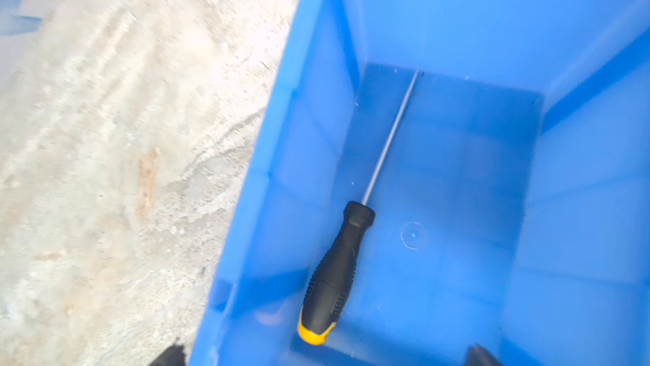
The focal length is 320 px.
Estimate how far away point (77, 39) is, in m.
0.313
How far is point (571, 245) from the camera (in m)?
0.153
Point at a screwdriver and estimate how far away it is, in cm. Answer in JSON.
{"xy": [339, 270], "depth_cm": 21.0}
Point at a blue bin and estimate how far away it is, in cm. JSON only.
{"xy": [288, 89], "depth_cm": 13.8}
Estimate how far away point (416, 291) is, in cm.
21.4
